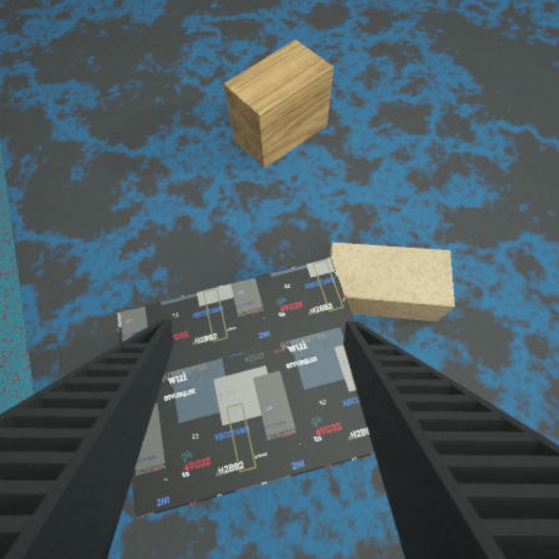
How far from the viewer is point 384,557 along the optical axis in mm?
217

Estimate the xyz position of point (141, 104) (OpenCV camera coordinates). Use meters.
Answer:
(-0.150, -0.187, 0.384)

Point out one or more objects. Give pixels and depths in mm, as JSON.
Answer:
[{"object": "box", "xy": [249, 387], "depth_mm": 169}, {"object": "block", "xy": [280, 102], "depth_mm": 293}]

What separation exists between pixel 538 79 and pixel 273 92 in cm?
27.7

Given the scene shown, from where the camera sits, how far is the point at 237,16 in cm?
43.9

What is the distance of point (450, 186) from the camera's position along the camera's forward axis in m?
0.33

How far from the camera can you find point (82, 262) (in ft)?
1.01

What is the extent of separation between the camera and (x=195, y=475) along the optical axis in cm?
15.4

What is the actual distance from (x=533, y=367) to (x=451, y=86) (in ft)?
0.92

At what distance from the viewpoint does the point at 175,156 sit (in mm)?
353

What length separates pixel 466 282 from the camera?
0.29 meters

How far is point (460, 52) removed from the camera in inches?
15.67

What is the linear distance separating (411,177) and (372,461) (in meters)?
0.24

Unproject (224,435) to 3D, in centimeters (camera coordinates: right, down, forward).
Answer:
(-2.5, 7.2, 16.0)

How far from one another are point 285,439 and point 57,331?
0.732ft
